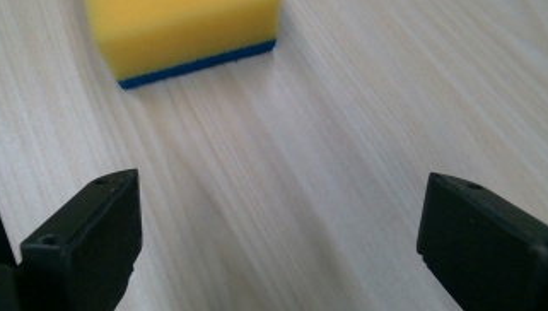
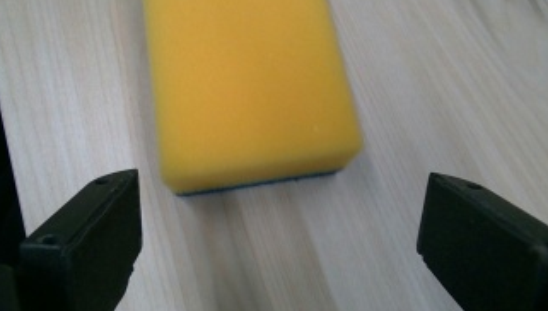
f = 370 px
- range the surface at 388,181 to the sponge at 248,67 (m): 0.08
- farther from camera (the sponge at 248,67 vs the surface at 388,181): surface at 388,181
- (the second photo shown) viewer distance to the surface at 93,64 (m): 0.16
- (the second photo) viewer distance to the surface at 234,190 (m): 0.15
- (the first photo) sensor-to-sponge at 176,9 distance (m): 0.13
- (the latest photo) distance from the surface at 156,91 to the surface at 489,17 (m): 0.16
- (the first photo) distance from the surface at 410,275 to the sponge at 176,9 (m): 0.13
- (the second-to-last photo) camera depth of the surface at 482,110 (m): 0.17
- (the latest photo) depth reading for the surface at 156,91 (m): 0.13
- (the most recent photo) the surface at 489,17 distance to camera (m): 0.19
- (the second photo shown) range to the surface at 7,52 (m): 0.16
